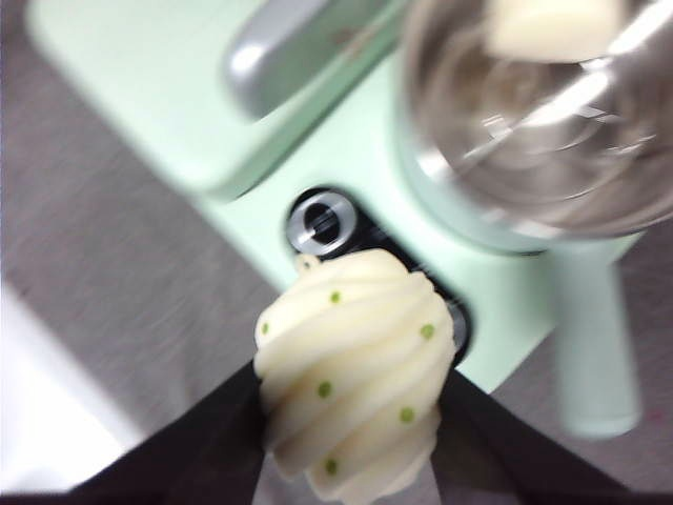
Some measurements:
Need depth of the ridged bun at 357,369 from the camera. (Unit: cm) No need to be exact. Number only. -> 9
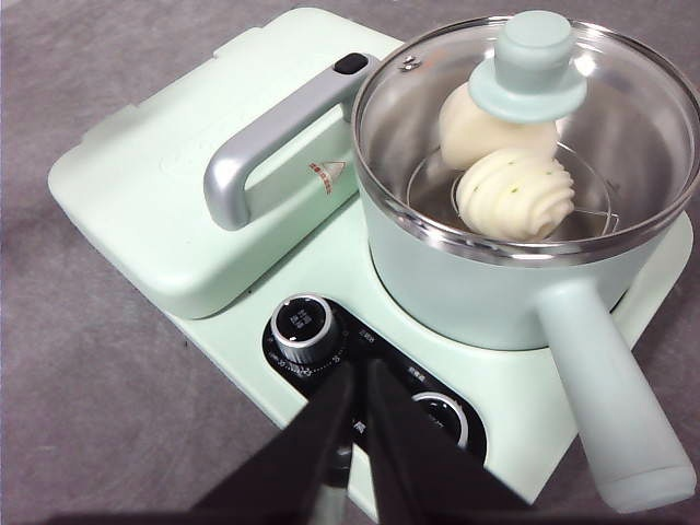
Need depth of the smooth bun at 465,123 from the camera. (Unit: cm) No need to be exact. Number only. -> 27
